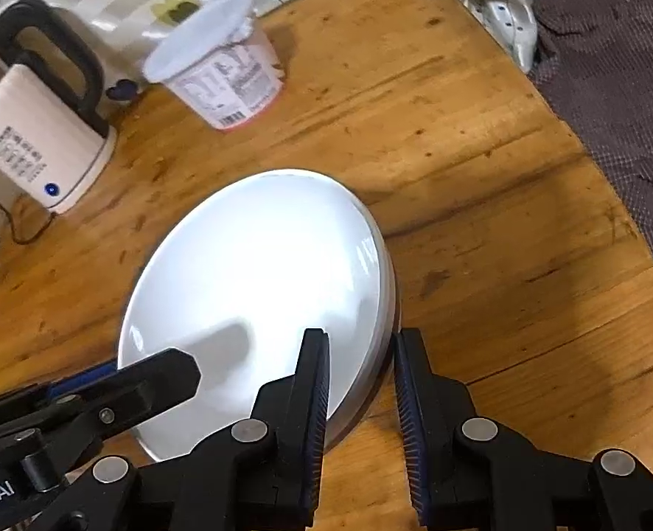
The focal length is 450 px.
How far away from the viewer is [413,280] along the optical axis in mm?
234

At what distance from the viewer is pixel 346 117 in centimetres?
32.8

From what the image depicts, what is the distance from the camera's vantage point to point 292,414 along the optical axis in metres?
0.09

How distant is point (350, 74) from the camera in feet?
1.17

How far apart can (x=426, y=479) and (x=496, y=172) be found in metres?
0.20

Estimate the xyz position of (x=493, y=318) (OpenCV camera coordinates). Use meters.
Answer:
(0.078, 0.026, 0.203)

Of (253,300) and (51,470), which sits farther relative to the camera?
(253,300)

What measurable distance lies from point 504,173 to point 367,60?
0.18 metres

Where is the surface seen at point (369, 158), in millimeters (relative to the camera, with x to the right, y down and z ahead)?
(28, -71, 294)

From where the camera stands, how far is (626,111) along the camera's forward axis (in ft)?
1.47

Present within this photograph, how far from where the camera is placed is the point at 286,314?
0.17m

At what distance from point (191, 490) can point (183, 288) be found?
4.85 inches

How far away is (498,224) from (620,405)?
11.3 cm

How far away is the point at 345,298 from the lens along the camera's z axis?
157mm

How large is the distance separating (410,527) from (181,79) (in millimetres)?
351

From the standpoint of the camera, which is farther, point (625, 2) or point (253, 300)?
point (625, 2)

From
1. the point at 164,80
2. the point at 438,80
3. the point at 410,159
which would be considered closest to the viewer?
the point at 410,159

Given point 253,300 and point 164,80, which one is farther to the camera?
point 164,80

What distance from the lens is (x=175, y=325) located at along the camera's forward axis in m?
0.18

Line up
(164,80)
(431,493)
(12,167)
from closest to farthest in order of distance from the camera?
1. (431,493)
2. (164,80)
3. (12,167)

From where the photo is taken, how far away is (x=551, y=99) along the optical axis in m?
0.51

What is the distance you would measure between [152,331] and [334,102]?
246mm

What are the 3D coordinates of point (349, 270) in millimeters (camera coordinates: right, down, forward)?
(8, 2, 157)
